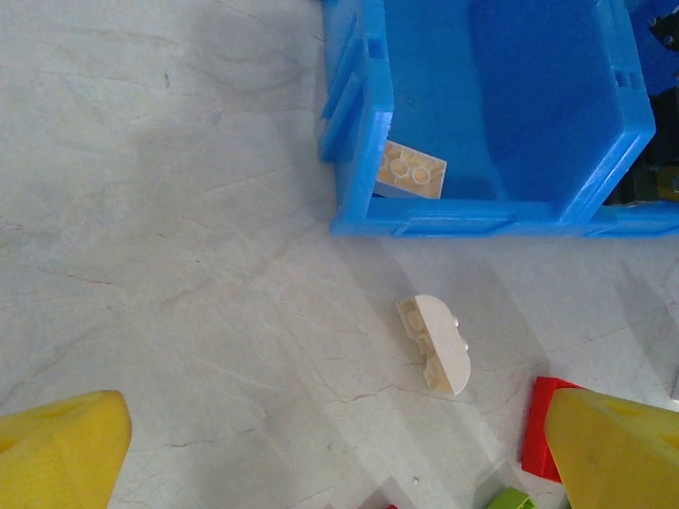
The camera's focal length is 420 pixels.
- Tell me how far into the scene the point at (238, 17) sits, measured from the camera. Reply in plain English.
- Depth: 11.9 in.
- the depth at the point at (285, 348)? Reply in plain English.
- The depth is 10.3 in.
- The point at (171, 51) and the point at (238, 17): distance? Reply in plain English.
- Around 2.2 in, point to point.
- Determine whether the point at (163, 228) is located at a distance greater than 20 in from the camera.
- Nope
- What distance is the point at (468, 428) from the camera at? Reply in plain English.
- 11.0 in from the camera.
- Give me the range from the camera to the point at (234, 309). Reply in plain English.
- 10.2 in.
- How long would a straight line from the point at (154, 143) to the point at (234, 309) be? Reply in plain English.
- Roughly 4.7 in in a straight line.
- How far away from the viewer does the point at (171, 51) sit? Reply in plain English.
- It's roughly 11.2 in from the lens.
